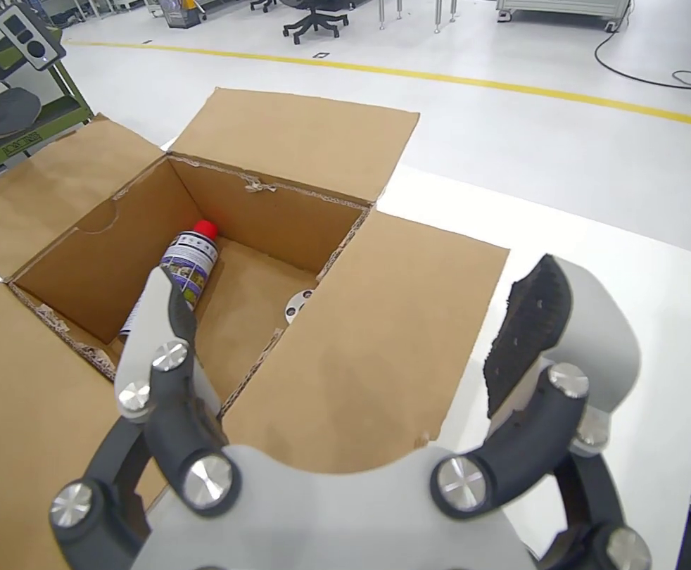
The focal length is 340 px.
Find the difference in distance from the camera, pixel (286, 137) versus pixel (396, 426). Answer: 17.1 centimeters.
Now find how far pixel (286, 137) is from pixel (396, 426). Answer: 31.6 centimeters.
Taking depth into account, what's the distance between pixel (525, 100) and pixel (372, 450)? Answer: 231.9 centimeters.
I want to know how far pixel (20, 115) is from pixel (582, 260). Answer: 65.3 centimeters.
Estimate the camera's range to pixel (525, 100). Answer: 188.4 centimeters.
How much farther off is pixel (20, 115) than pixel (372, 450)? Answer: 10.5 centimeters.
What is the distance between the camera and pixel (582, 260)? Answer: 42.3 centimeters.
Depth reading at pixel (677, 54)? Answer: 197.3 centimeters.
